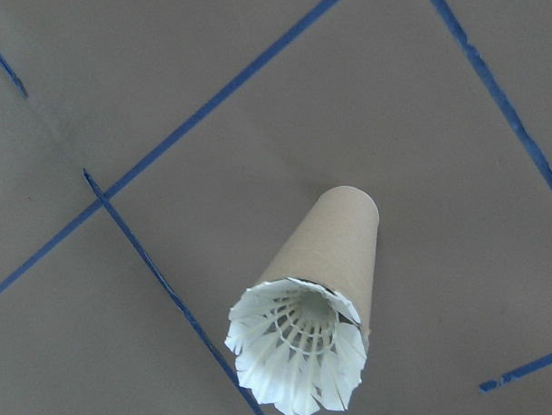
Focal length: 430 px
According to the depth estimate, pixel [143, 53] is 399mm from the camera.
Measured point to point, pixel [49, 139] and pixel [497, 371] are 486mm apart.
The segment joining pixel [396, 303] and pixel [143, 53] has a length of 327mm.
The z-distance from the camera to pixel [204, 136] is 402mm.
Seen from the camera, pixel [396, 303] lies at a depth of 386mm.
